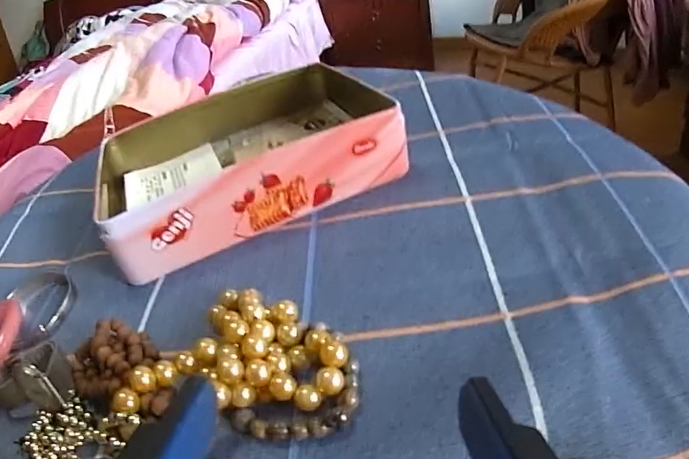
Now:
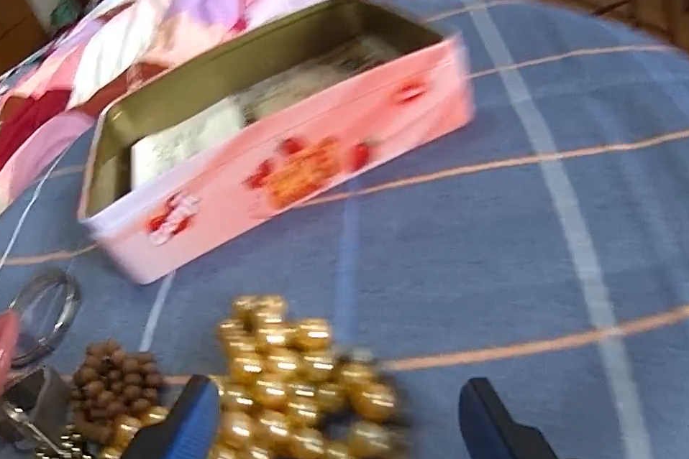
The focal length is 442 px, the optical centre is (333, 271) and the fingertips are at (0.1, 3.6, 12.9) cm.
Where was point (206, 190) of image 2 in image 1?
[199, 210]
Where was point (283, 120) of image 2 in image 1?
[267, 160]
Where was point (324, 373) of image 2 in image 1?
[295, 339]
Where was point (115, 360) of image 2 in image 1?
[120, 335]
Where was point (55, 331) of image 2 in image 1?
[52, 321]
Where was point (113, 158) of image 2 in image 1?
[106, 184]
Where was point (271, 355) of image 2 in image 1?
[256, 324]
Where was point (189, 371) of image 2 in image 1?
[184, 345]
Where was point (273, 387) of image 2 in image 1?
[257, 344]
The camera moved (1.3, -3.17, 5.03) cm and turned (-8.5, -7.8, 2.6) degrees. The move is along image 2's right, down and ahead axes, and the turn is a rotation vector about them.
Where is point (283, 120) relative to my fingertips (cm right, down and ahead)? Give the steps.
Match in image 1: (267, 160)
Lens distortion: small
Without the rotation = (267, 160) rotated by (8.5, 7.8, -2.6) degrees = (319, 91)
Parallax in x = 319 - 283 = 36 px
Pixels from centre = 319 - 333 = -14 px
Depth = (focal length * move right - pixels from centre * move ahead) / parallax = (442 * 1.3 - (-14) * 5.03) / 36 = (574.6 - (-70.42)) / 36 = 645.02 / 36 = 17.9 cm
Right of the camera: about -2.1 cm
Down from the camera: about -6.4 cm
Offset = (right, down, depth) - fingertips = (-2.1, -6.4, 17.9) - (0.1, 3.6, 12.9) = (-2.2, -10.0, 5.0) cm
Would closing now pinch that exact spot? no
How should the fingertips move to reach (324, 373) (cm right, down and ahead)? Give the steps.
Match in image 1: (295, 339)
Lens distortion: small
Without the rotation = (295, 339) rotated by (8.5, 7.8, -2.6) degrees = (357, 273)
Parallax in y = 273 - 373 = -100 px
Pixels from centre = 273 - 271 = 2 px
Depth = (focal length * move down - pixels from centre * move ahead) / parallax = (442 * (-3.17) - 2 * 5.03) / (-100) = (-1401.14 - 10.06) / (-100) = -1411.2 / (-100) = 14.1 cm
Right of the camera = (x - centre x) * depth / focal length = (324 - 333) * 14.1 / 442 = -0.3 cm
Down from the camera = (y - centre y) * depth / focal length = (373 - 271) * 14.1 / 442 = 3.3 cm
Offset = (right, down, depth) - fingertips = (-0.3, 3.3, 14.1) - (0.1, 3.6, 12.9) = (-0.4, -0.3, 1.2) cm
Would closing now pinch that exact spot? maybe
